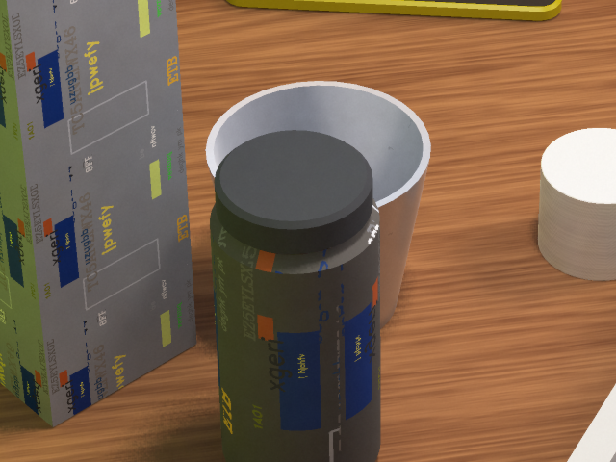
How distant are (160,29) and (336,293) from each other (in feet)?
0.385

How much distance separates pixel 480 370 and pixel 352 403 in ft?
0.317

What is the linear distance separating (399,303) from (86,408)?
0.449 ft

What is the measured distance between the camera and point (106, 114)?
98.9 cm

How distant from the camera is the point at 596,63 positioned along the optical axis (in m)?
1.232

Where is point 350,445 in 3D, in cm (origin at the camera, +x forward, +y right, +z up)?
(100.7, 1.6, -7.9)

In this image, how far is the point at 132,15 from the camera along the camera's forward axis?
3.194 ft

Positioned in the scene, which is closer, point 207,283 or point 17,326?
point 17,326

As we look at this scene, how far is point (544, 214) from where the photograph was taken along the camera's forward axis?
1.115 m

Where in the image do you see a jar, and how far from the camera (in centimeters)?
[296,300], 95.4 centimeters

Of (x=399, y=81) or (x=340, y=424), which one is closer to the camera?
(x=340, y=424)

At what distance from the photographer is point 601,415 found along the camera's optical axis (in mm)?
946

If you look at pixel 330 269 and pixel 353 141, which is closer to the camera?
pixel 330 269

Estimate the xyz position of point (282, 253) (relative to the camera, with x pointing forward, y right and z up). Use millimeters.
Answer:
(944, -9, -8)

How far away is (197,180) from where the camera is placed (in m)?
1.172

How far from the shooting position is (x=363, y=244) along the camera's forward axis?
956mm

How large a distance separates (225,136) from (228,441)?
129mm

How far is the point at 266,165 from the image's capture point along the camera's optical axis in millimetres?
961
